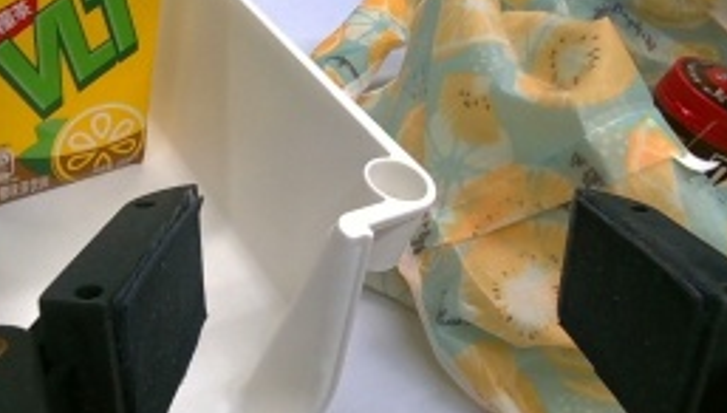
> From this vantage point, how far off is point 108,301? Use inches.
about 2.8 inches
> Is point 538,142 at a shallower depth than point 371,66?
yes
> Point 439,38 or point 49,43, which one's closer?
point 49,43
> i need the depth for point 490,49
Use inches.
about 8.1 inches
> Find the depth of point 128,66. Use inches.
about 8.2 inches
> Distance from point 108,301 to point 128,66? Use inches.
about 6.2 inches
